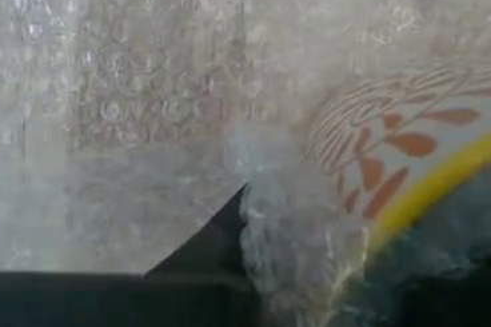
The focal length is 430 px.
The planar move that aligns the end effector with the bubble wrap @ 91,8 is 0.07 metres left and 0.04 metres up.
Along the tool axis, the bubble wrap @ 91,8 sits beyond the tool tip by 0.05 metres.
